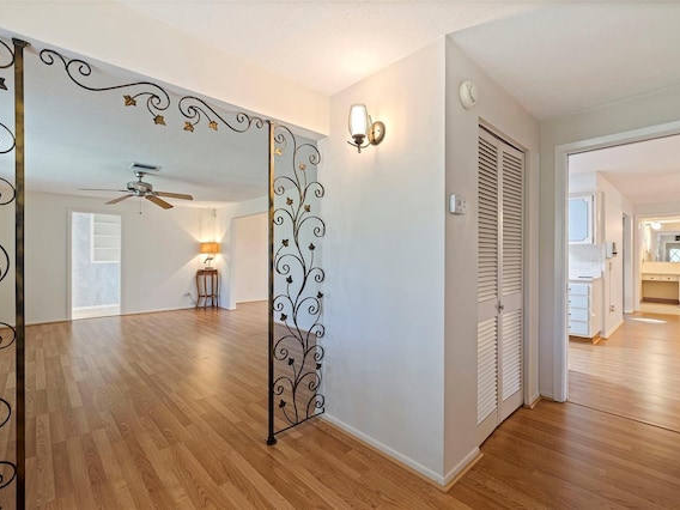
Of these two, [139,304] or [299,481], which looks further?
[139,304]

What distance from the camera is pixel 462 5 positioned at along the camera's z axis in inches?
65.0

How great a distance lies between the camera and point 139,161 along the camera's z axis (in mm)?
4192

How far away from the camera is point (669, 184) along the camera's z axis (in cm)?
544

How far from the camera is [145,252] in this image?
7.31m

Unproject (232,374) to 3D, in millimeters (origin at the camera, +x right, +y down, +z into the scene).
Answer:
(-1191, 1330, 3640)

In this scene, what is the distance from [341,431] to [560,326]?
2135 mm

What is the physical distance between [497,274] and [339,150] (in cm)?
155

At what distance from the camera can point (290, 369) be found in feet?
12.9

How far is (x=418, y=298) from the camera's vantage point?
1981 millimetres

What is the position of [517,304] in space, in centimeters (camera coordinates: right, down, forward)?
(152, 42, 277)

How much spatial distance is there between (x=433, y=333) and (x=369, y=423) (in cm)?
89

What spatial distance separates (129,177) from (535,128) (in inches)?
217

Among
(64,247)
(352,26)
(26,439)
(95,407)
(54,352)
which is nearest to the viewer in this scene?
(352,26)

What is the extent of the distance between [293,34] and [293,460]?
263 cm

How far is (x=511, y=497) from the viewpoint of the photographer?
69.9 inches

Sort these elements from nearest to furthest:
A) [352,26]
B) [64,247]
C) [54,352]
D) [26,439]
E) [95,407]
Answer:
1. [352,26]
2. [26,439]
3. [95,407]
4. [54,352]
5. [64,247]

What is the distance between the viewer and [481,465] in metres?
2.05

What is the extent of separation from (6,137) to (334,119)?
3.63 metres

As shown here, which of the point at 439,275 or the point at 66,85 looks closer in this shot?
the point at 439,275

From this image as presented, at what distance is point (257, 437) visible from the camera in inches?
93.3

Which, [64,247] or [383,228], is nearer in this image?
[383,228]

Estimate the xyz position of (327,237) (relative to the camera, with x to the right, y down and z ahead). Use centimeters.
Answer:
(-10, -14, 267)
